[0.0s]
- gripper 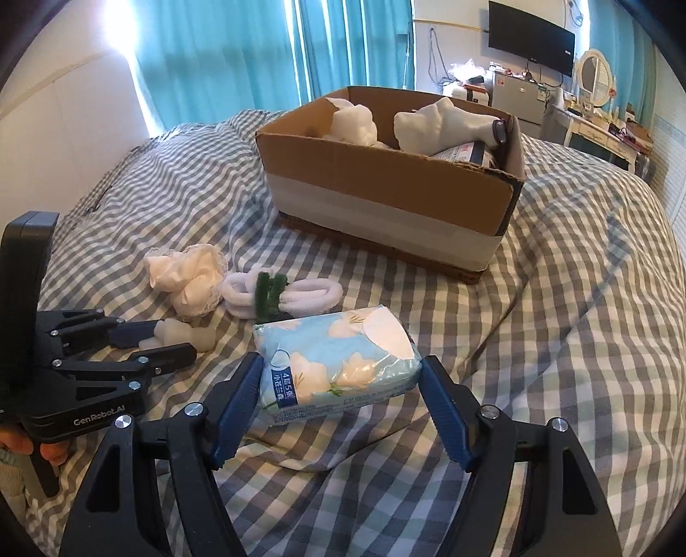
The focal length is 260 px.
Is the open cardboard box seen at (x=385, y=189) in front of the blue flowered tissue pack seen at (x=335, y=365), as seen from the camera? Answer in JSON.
{"estimate": false}

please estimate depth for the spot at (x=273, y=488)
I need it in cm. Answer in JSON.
{"estimate_cm": 10.9}

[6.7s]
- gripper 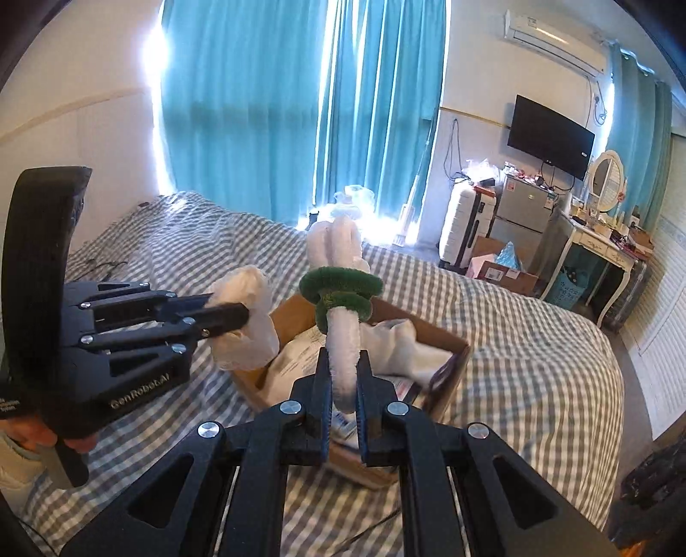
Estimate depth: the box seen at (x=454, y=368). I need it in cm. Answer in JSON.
{"estimate_cm": 27.4}

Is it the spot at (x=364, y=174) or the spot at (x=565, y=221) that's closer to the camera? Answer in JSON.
{"estimate": "spot at (x=565, y=221)"}

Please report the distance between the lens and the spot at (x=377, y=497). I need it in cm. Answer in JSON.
{"estimate_cm": 22.9}

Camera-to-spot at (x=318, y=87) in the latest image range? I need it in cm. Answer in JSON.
{"estimate_cm": 162.4}

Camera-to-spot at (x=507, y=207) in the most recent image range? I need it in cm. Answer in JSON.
{"estimate_cm": 143.3}

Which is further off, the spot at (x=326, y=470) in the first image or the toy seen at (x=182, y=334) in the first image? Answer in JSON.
{"estimate": "toy seen at (x=182, y=334) in the first image"}

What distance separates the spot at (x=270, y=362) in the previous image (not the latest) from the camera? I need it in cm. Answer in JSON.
{"estimate_cm": 10.5}

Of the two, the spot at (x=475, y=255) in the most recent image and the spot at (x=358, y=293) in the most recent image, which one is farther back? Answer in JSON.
{"estimate": "spot at (x=475, y=255) in the most recent image"}

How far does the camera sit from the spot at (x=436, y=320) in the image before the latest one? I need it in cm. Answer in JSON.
{"estimate_cm": 18.5}

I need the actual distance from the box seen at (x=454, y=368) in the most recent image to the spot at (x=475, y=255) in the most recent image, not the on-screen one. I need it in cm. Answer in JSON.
{"estimate_cm": 163.0}

